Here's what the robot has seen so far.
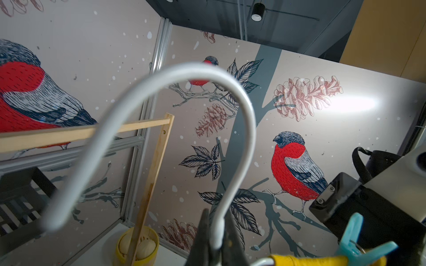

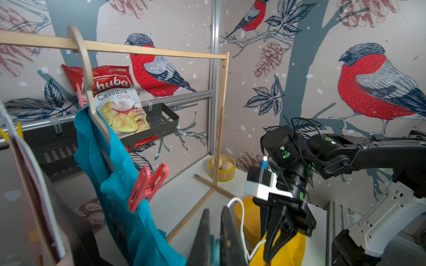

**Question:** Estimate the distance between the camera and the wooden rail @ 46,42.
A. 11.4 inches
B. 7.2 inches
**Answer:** B. 7.2 inches

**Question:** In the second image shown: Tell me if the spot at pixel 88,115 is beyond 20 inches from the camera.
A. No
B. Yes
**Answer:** A. No

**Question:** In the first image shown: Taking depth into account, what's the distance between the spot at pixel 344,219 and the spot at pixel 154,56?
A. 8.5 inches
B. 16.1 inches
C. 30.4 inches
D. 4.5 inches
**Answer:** C. 30.4 inches

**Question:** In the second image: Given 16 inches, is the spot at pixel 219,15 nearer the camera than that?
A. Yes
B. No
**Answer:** B. No

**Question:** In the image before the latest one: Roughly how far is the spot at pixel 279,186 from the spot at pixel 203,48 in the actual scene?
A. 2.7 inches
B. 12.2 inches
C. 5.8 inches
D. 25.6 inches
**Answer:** D. 25.6 inches

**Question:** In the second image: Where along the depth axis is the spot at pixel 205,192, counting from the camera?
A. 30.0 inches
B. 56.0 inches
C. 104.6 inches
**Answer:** A. 30.0 inches

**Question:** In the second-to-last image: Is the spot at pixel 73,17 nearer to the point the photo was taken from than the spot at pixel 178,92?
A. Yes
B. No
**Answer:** A. Yes

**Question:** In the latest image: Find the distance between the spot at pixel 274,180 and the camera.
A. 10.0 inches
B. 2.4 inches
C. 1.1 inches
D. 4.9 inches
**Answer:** A. 10.0 inches

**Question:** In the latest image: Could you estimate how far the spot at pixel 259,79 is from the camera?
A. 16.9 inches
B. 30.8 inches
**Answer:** B. 30.8 inches

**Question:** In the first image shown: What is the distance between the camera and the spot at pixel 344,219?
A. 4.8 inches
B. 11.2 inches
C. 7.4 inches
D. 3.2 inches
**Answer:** C. 7.4 inches

